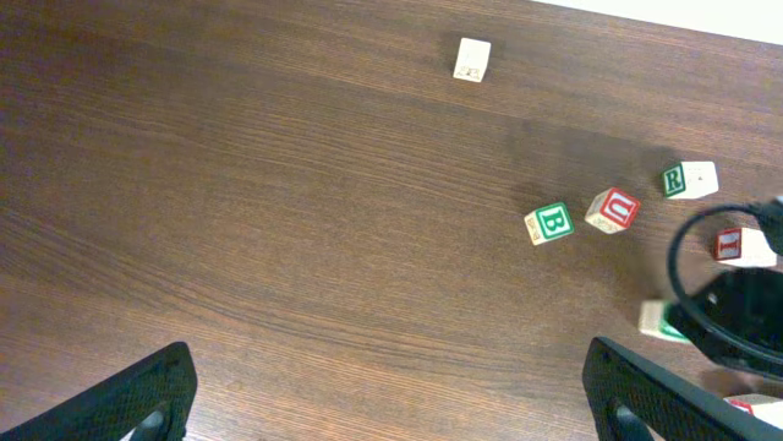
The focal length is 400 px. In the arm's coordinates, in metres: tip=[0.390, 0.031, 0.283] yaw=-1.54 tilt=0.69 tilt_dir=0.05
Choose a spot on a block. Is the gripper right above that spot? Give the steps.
Block: pixel (613, 210)
Going straight down, the gripper lands at: (394, 328)
Offset right in the image ~ 0.204 m
Offset up in the image ~ 0.110 m
Image right, in the arm's axes = (cos(yaw), sin(yaw)) = (cos(-1.54), sin(-1.54)) = (0.031, -1.000)
Image up, in the arm's axes = (-sin(yaw), cos(yaw)) = (1.000, 0.031)
Move = offset right * image right + offset up * image up = 0.204 * (0.031, -1.000) + 0.110 * (1.000, 0.031) = (0.116, -0.201) m
Target = tip + move = (0.390, 0.031) + (0.116, -0.201) = (0.506, -0.170) m
Distance to move = sqrt(0.116**2 + (-0.201)**2) = 0.232 m
Lined up (within 0.02 m)? 0.232 >= 0.02, so no
